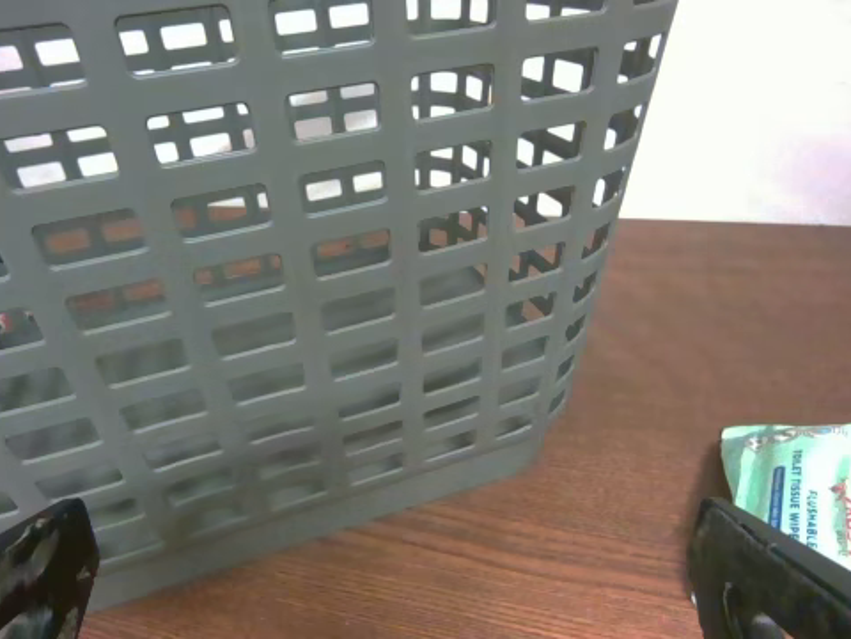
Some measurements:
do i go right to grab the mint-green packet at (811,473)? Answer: yes
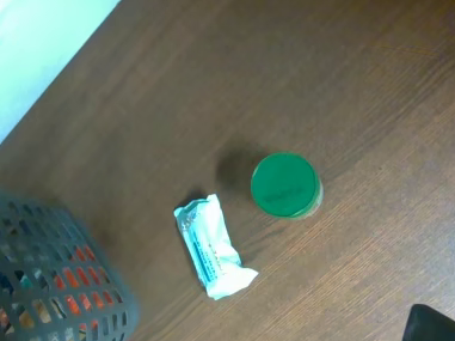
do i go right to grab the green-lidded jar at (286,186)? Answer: yes
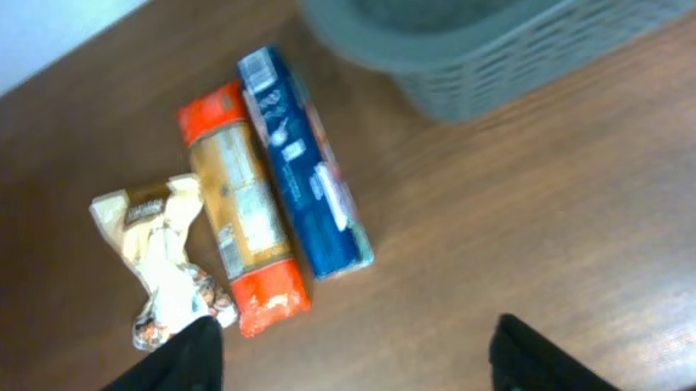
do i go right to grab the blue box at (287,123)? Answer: no
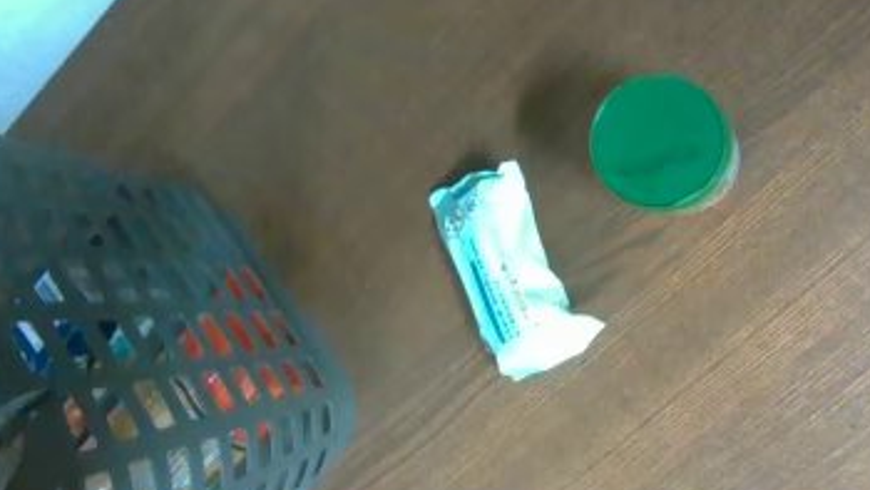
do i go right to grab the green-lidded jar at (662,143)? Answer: yes
